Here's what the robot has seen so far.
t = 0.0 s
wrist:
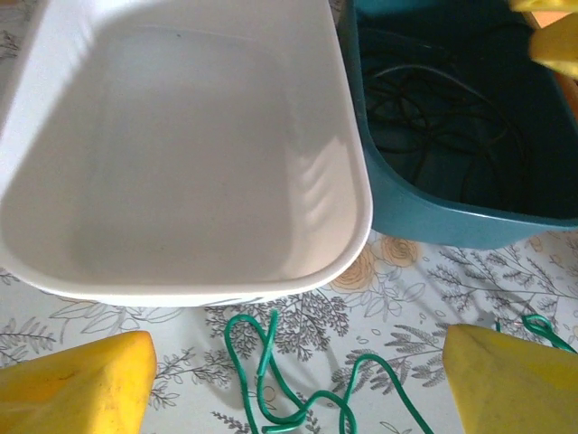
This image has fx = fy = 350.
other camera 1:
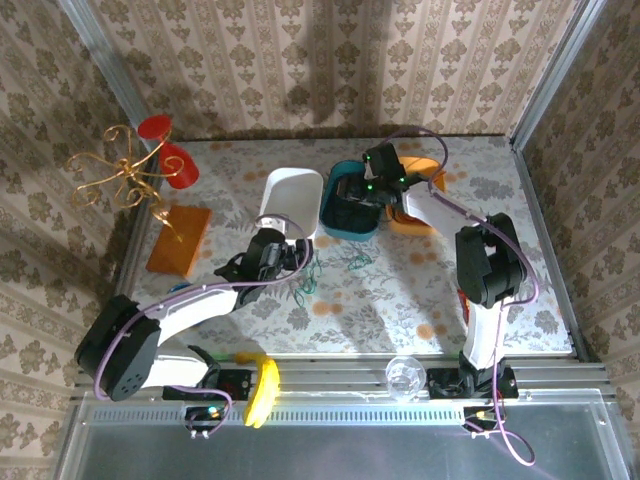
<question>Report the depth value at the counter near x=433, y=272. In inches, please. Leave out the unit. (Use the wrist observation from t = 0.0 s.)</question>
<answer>9.3</answer>
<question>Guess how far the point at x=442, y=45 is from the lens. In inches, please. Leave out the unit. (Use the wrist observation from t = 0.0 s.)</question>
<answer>13.5</answer>
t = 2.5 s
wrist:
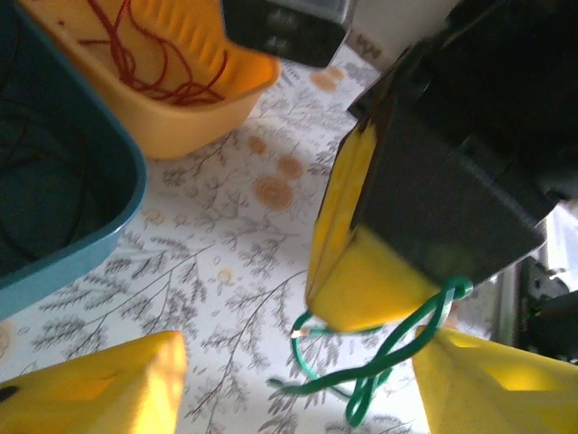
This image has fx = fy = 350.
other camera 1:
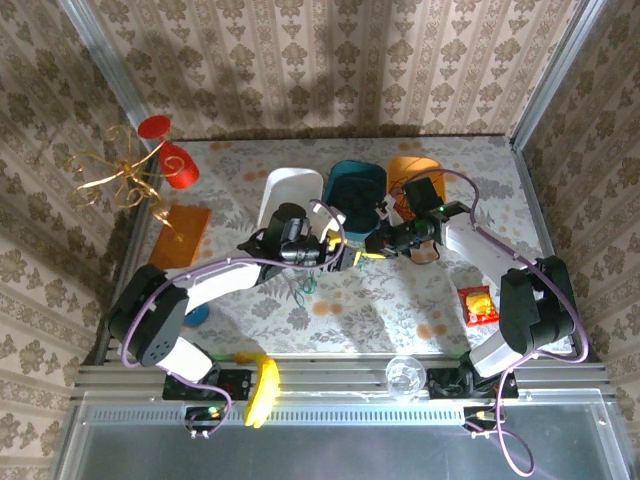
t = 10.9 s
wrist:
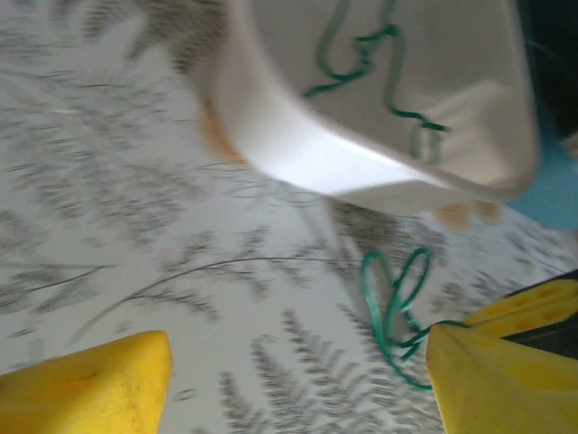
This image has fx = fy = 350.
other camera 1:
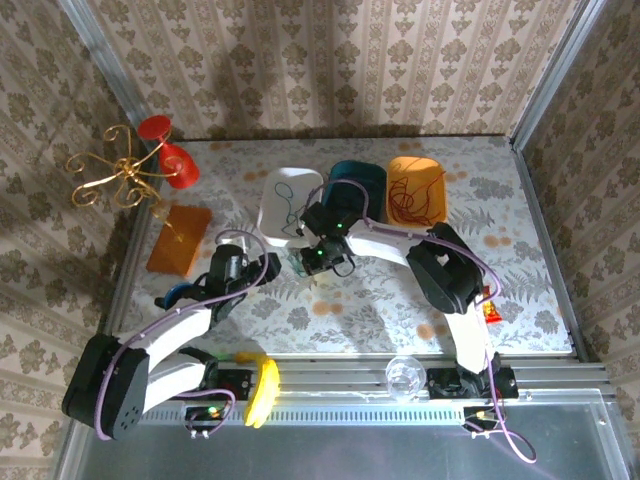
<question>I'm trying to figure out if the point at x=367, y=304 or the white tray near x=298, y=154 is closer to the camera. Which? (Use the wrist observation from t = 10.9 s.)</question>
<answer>white tray near x=298, y=154</answer>
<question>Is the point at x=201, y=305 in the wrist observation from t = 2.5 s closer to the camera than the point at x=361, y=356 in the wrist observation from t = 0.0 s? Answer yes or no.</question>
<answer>No</answer>
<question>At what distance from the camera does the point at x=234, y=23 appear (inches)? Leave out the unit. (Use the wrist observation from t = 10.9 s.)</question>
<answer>4.5</answer>
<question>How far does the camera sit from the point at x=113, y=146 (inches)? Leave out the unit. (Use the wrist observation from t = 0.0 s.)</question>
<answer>8.7</answer>
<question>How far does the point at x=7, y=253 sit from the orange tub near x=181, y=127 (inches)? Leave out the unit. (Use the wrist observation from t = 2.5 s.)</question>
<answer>5.0</answer>
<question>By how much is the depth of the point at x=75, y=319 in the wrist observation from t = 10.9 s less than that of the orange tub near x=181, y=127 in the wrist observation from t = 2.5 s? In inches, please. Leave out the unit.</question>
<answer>4.6</answer>
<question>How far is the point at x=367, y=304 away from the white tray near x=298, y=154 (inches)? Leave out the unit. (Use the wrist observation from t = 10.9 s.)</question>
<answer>3.5</answer>
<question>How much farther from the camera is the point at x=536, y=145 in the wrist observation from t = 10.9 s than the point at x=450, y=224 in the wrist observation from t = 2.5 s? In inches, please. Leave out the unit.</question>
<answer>3.1</answer>
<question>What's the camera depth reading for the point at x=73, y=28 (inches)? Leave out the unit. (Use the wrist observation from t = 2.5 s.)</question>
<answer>12.2</answer>
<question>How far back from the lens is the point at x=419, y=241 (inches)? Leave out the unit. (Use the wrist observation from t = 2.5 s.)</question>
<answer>3.7</answer>
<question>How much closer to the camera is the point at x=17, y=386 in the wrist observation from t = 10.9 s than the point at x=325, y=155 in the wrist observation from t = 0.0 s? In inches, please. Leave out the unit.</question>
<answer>5.9</answer>
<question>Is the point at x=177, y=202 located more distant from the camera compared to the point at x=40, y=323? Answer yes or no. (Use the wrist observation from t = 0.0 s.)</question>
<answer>Yes</answer>
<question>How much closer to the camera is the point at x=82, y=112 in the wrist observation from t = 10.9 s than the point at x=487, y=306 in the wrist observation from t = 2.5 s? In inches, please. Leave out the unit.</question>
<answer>8.7</answer>
